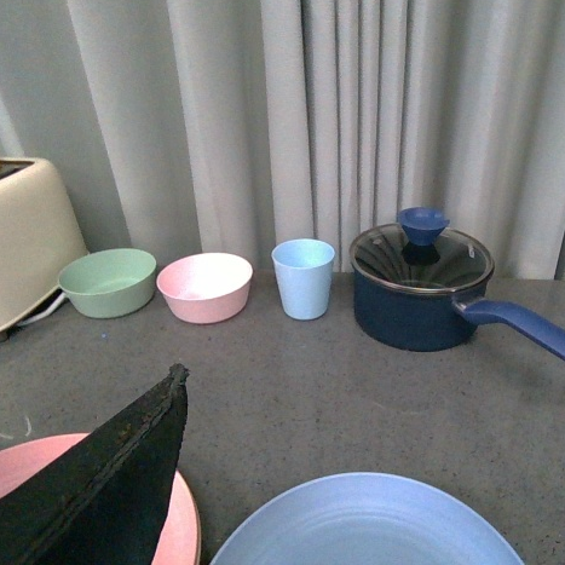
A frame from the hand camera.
To line up on the light blue round matte plate at 369,522, the camera view shows the gripper should go down.
The camera is separated from the light blue round matte plate at 369,522 by 36.0cm.
